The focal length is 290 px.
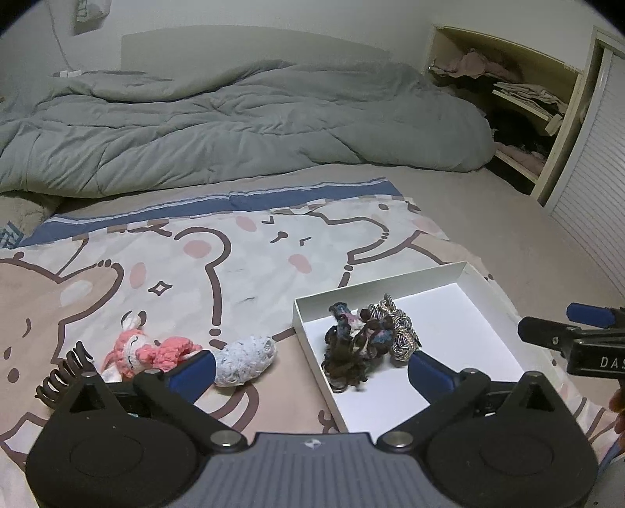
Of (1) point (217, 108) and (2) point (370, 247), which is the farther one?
(1) point (217, 108)

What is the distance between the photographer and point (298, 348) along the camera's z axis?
0.357m

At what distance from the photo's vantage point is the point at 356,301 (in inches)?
15.62

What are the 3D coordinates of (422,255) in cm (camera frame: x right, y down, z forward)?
(20.4, -5.5, 51.0)

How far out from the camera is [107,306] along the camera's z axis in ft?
1.126

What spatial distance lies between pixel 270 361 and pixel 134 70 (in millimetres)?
1115

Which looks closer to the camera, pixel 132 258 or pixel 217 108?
pixel 132 258

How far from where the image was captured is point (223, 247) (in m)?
0.454

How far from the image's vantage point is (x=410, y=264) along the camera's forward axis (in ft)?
1.611

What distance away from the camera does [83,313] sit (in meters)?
0.326

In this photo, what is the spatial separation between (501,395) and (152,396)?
0.372 feet

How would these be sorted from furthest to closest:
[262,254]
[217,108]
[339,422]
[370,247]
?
1. [217,108]
2. [370,247]
3. [262,254]
4. [339,422]

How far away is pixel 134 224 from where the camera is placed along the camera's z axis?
1.450 ft

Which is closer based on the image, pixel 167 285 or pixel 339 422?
pixel 339 422

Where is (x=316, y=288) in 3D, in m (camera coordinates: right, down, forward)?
(0.006, 0.005, 0.431)

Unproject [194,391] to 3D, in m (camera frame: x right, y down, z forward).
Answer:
(-0.050, 0.045, 0.111)

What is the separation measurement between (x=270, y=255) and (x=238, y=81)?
750 mm

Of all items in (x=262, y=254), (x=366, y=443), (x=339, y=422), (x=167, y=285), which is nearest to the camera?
(x=366, y=443)

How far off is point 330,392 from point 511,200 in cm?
98.5

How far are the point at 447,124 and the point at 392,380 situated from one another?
3.288 ft

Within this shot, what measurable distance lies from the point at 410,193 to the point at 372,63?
25.39 inches

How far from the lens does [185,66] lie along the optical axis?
768 millimetres

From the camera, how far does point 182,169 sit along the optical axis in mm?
586
